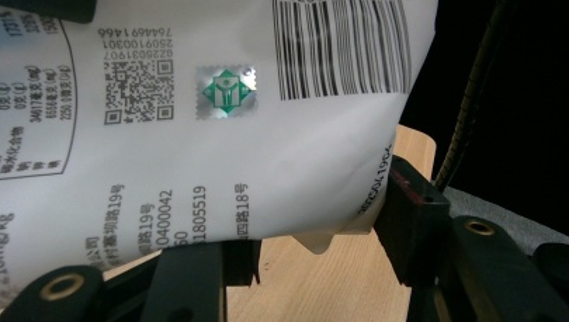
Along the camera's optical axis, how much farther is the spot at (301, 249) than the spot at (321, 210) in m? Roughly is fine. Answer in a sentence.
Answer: Seen from the camera, the spot at (301, 249) lies further off than the spot at (321, 210) by about 0.15m.
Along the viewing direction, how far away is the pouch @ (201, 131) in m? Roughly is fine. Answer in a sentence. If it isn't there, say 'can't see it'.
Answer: The distance between the lens and the pouch @ (201, 131) is 0.06m.
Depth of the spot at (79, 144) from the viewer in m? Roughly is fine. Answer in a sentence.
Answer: The camera is separated from the spot at (79, 144) by 0.06m.
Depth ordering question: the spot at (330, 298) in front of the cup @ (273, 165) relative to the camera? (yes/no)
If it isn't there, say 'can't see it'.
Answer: can't see it
